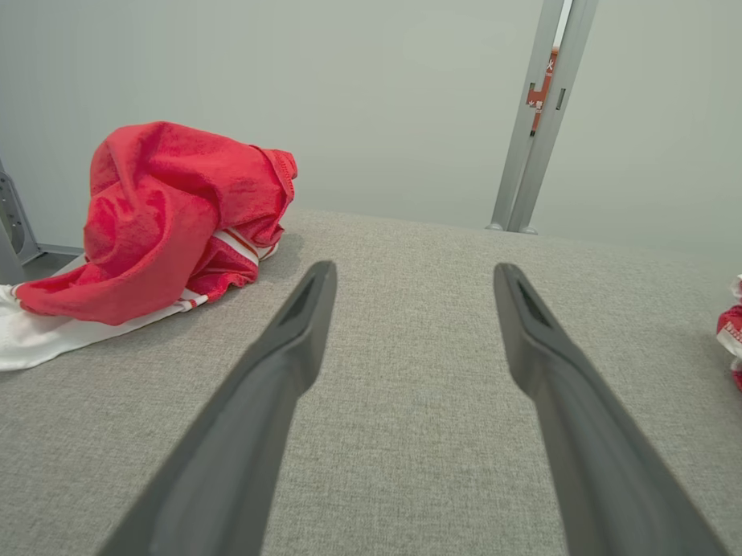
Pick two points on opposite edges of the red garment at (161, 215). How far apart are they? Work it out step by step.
Real size ≈ 13.3 cm
Endpoints: (135, 317), (184, 126)
Size in the image = sqrt((184 - 135)^2 + (317 - 126)^2) = 197 px
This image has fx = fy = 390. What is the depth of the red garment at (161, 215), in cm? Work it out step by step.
Depth = focal length * real size / size in the image = 390 * 13.3 / 197 = 26.3 cm
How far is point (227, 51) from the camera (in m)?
0.626
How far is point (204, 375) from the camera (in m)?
0.233
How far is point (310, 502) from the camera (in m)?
0.181
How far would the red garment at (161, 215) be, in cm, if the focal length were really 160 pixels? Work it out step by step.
Depth = focal length * real size / size in the image = 160 * 13.3 / 197 = 10.8 cm
